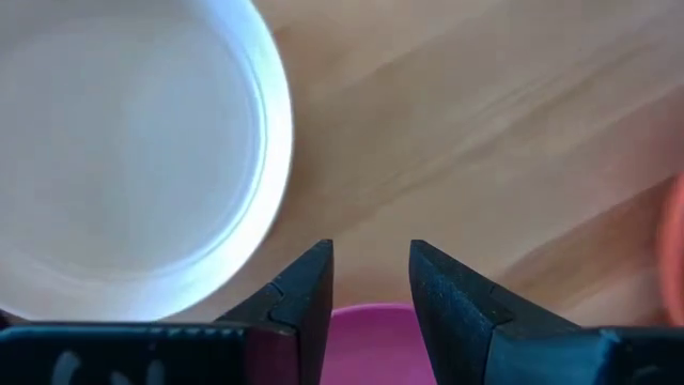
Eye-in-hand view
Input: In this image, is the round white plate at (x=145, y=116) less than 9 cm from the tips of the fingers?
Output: no
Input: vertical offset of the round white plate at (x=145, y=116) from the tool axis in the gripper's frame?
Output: up: 3.1 cm
